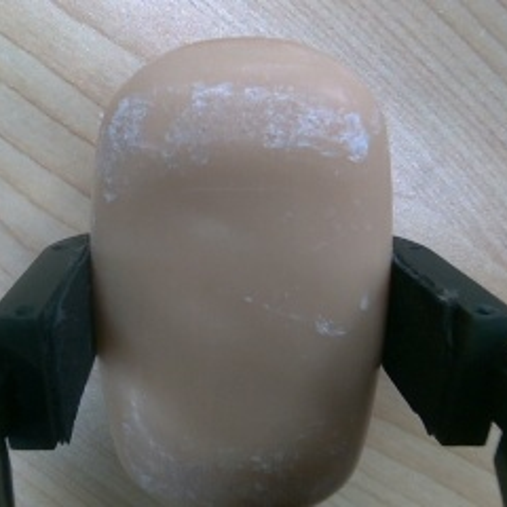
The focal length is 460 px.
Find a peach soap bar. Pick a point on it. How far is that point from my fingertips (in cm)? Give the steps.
Where the fingertips would meet: at (242, 279), depth ≈ 11.2 cm
Peach soap bar: at (241, 191), depth ≈ 7.2 cm
Ahead = object depth − fingertip depth = 7.2 − 11.2 = -4.0 cm
Right of the fingertips ≈ -0.3 cm
Down from the fingertips ≈ -1.6 cm
Total distance = √(ahead² + right² + down²) = √((-4.0)² + (-0.3)² + (-1.6)²) = 4.3 cm
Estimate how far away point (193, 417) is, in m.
0.080
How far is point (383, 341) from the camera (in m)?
0.086
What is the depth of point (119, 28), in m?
0.105
